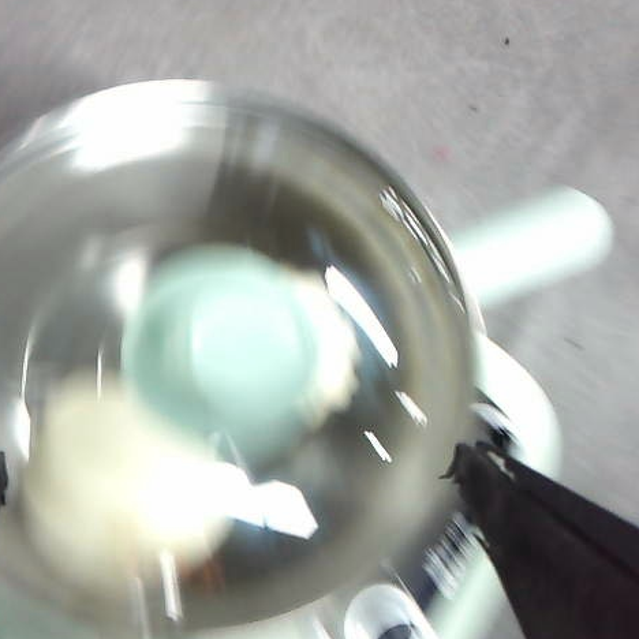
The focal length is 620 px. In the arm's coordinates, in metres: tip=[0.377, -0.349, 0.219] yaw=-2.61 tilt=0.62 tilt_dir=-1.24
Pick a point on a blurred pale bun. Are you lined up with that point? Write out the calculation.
Blurred pale bun: pixel (109, 493)
Where the gripper would land, going straight down: (208, 467)
Offset right in the picture: about -0.030 m
Offset up in the picture: about -0.008 m
Picture right, in the arm's axes = (cos(yaw), sin(yaw)) = (cos(-2.61), sin(-2.61)) = (-0.862, -0.507)
Picture up, in the arm's axes = (-sin(yaw), cos(yaw)) = (0.507, -0.862)
Move = offset right * picture right + offset up * picture up = -0.030 * (-0.862, -0.507) + (-0.008) * (0.507, -0.862) = (0.022, 0.022) m
Goal = tip + move = (0.377, -0.349) + (0.022, 0.022) = (0.399, -0.327) m
Length of the move = sqrt(0.022^2 + 0.022^2) = 0.031 m
Lined up (within 0.02 m)? 0.031 >= 0.02, so no
